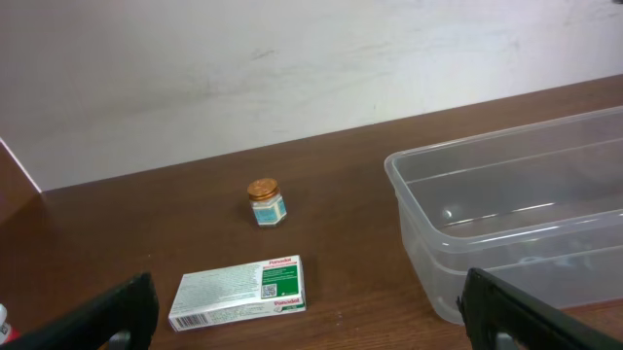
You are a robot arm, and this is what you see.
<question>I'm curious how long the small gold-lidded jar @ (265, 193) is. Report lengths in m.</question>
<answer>0.062 m.</answer>
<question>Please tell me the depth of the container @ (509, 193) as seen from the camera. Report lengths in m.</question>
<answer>0.324 m.</answer>
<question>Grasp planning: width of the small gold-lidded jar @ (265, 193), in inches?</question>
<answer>1.5 in.</answer>
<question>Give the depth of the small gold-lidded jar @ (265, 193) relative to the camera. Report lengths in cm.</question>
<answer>38.7 cm.</answer>
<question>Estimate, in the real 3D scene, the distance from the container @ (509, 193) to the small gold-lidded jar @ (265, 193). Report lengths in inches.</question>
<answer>10.6 in.</answer>
